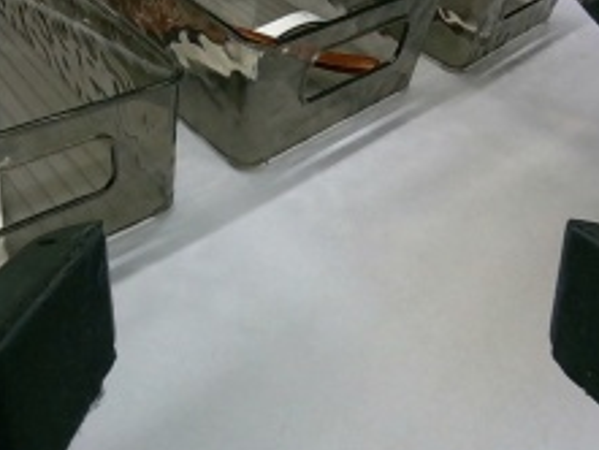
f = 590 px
[request] Checking: how far is the surface at (237, 223) from my camera right now? Reply in plain English.
[reply] Somewhere near 287 millimeters.
[request] Judging from the image, how far is the surface at (418, 201) from the surface at (66, 337)? Reply in plain English.
[reply] Best guess: 259 millimeters.
[request] From where this photo was taken, how far away is the surface at (418, 201)? Reply in plain English.
[reply] It's 318 millimeters away.
[request] Of the surface at (28, 340) and the surface at (285, 299), is the latter farther from the camera? Answer yes or no.
[reply] yes
